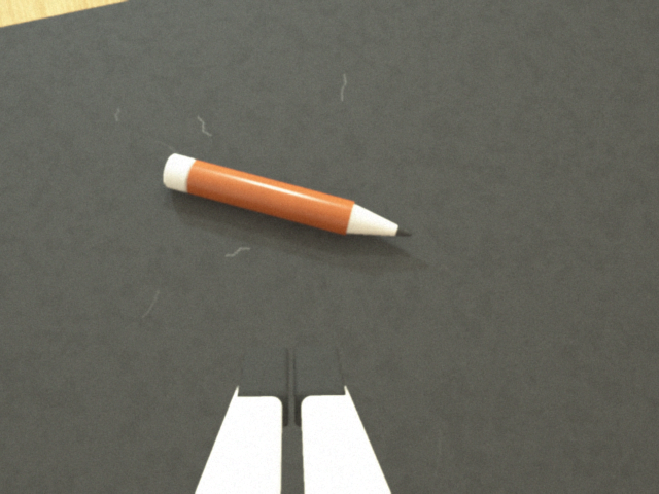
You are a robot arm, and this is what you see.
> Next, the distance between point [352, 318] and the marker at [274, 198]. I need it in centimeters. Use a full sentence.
The direct distance between point [352, 318] and the marker at [274, 198] works out to 6.6 centimetres.
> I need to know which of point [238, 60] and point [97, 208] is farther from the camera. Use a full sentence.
Of point [238, 60] and point [97, 208], the more distant from the viewpoint is point [238, 60].
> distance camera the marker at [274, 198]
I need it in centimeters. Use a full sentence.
The marker at [274, 198] sits 27.0 centimetres from the camera.
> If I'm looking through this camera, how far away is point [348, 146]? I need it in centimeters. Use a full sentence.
Looking through the camera, point [348, 146] is about 30.7 centimetres away.
